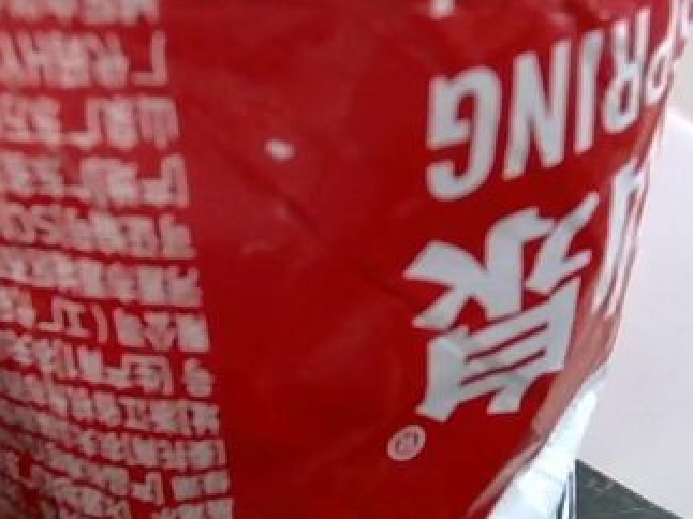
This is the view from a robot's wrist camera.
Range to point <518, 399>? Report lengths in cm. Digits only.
7

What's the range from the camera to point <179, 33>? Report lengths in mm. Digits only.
49

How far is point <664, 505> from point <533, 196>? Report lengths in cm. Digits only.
80

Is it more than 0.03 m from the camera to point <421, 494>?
Yes

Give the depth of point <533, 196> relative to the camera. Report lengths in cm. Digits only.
6

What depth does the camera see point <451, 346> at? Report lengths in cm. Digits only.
6

